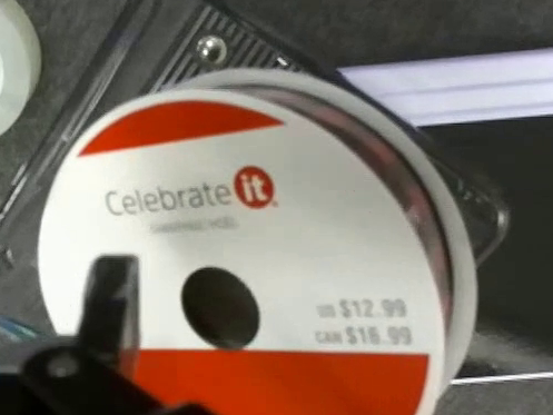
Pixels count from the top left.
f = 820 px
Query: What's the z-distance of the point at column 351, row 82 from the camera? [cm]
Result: ~28.8cm
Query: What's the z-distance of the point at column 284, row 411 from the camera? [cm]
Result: ~18.8cm
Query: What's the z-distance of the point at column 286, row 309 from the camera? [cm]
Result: ~18.0cm
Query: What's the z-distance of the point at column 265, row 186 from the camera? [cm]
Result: ~17.2cm
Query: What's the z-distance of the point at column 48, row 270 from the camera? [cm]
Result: ~20.3cm
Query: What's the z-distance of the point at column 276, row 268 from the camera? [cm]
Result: ~17.7cm
